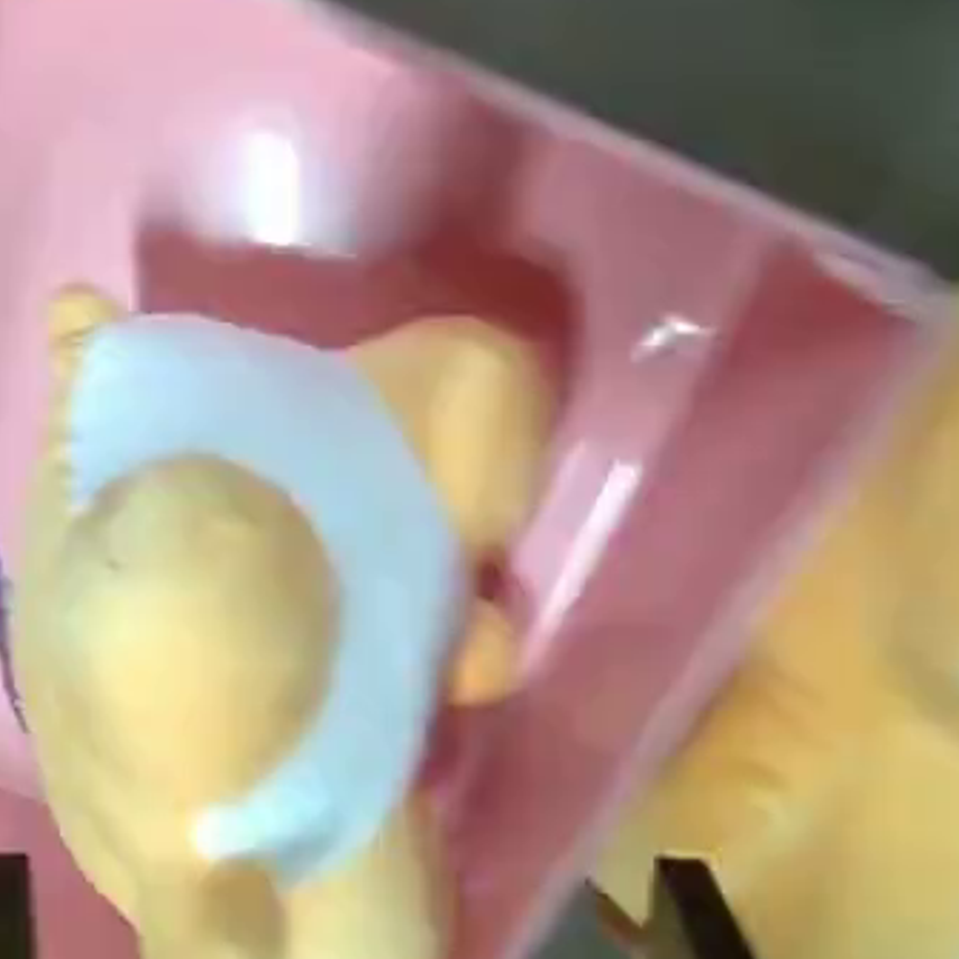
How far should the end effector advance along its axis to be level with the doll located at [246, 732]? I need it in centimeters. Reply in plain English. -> Moving straight along its axis, the tool tip reaches the level of the doll located at [246, 732] after 7.5 cm.
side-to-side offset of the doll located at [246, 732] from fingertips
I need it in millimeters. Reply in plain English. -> The side-to-side move that centers the gripper on the doll located at [246, 732] is 27 mm to the left.
